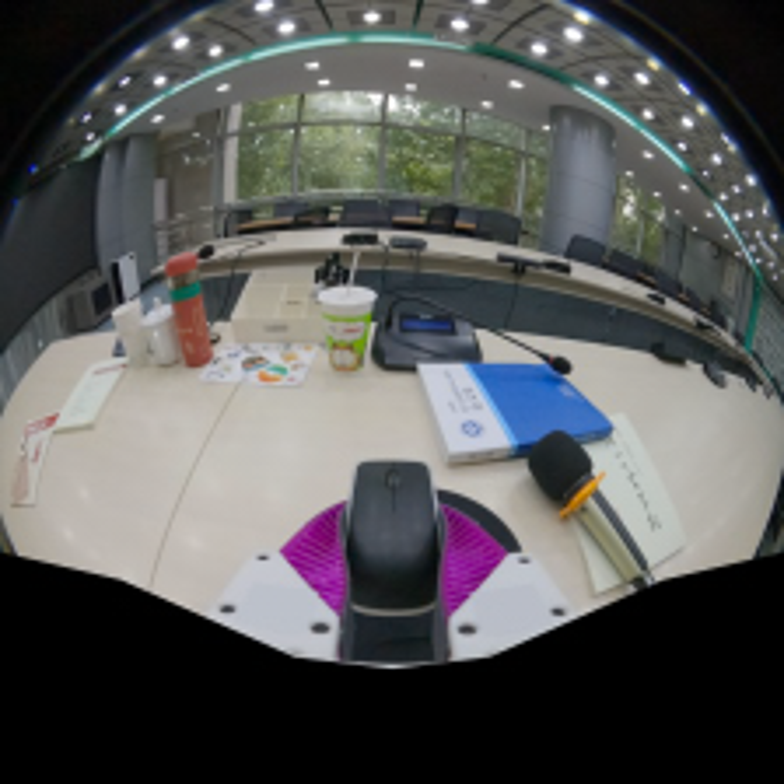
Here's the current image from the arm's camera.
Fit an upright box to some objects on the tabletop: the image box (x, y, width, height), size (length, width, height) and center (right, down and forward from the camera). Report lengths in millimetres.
- black round pad: [528, 430, 64, 74], [66, 49, 71], [192, 100, 318] mm

